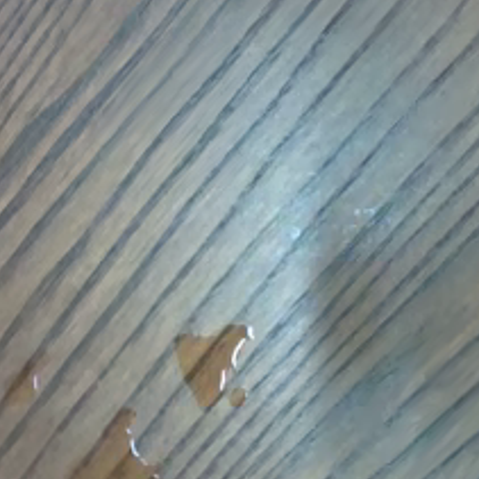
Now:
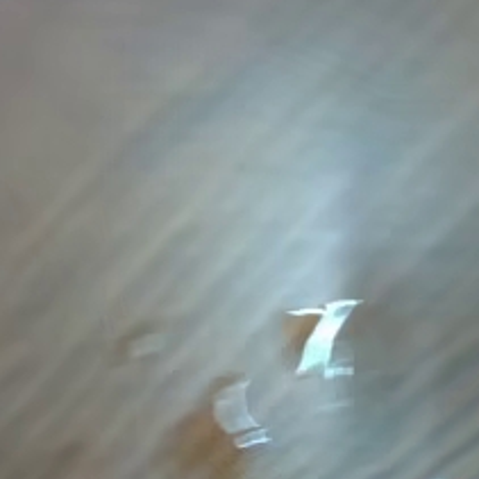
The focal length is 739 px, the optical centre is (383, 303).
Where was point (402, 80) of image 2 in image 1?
[285, 79]
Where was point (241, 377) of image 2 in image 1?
[145, 409]
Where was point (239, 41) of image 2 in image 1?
[106, 47]
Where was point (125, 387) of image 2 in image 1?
[22, 425]
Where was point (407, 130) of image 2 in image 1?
[294, 133]
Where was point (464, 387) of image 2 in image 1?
[377, 408]
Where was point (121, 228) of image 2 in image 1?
[1, 257]
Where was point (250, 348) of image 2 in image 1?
[148, 378]
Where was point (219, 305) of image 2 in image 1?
[111, 334]
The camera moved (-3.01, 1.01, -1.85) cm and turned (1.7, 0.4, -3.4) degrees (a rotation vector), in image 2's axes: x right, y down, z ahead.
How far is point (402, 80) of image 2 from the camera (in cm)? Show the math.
Same point in image 1: (285, 79)
Lens distortion: small
Corrected for the turn = (285, 79) rotated by (-1.7, -0.4, 3.4) degrees = (293, 97)
Disparity in x = 293 - 402 = -109 px
Pixels from centre = 293 - 383 = -90 px
Depth = (focal length * move right - pixels from centre * move ahead) / disparity = (739 * (-3.01) - (-90) * (-1.85)) / (-109) = (-2224.39 - 166.5) / (-109) = -2390.89 / (-109) = 21.9 cm
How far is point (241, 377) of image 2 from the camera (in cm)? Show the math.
Same point in image 1: (145, 409)
Lens distortion: small
Corrected for the turn = (145, 409) rotated by (-1.7, -0.4, 3.4) degrees = (132, 417)
Disparity in x = 132 - 241 = -109 px
Pixels from centre = 132 - 383 = -251 px
Depth = (focal length * move right - pixels from centre * move ahead) / disparity = (739 * (-3.01) - (-251) * (-1.85)) / (-109) = (-2224.39 - 464.35) / (-109) = -2688.74 / (-109) = 24.7 cm
